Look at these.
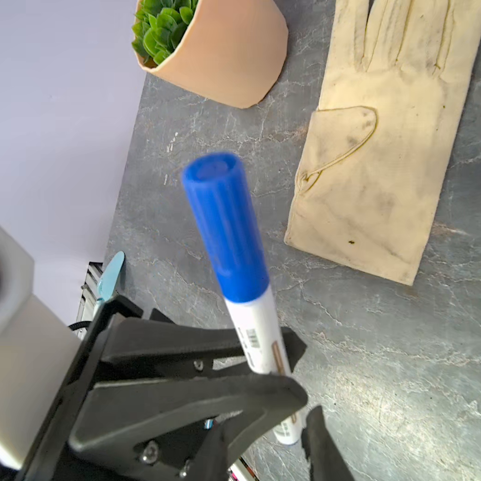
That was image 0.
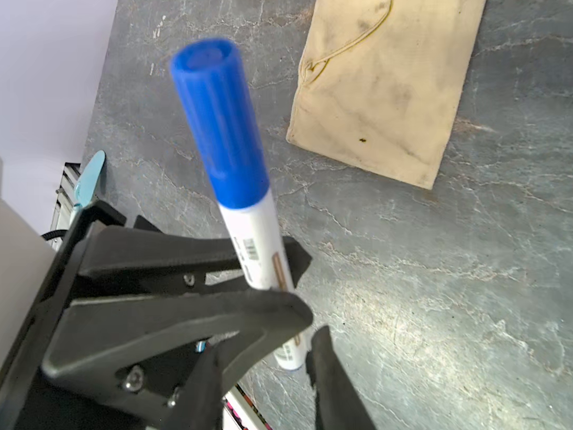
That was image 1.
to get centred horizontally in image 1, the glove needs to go left.
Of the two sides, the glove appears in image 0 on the right.
